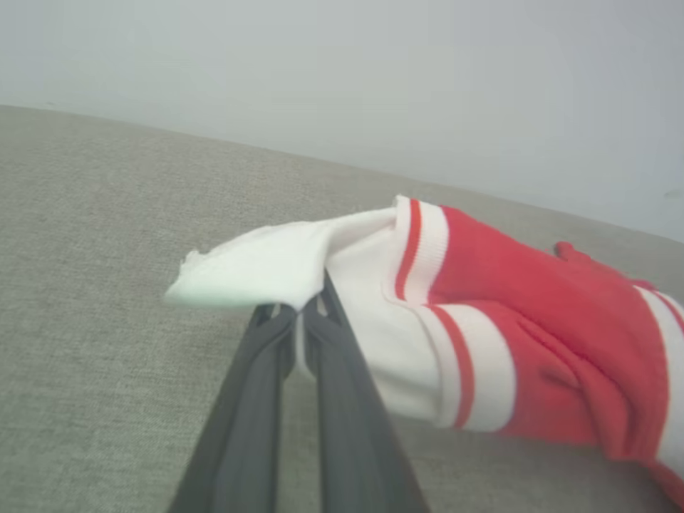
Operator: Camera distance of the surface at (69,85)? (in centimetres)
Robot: 45.7 centimetres
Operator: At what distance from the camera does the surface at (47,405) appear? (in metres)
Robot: 0.131 metres
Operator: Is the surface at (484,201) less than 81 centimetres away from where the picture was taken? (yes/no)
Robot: yes
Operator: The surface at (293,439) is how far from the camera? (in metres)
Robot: 0.151 metres
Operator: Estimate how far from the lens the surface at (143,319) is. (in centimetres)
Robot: 17.0 centimetres
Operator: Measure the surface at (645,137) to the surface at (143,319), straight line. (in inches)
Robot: 31.9 inches
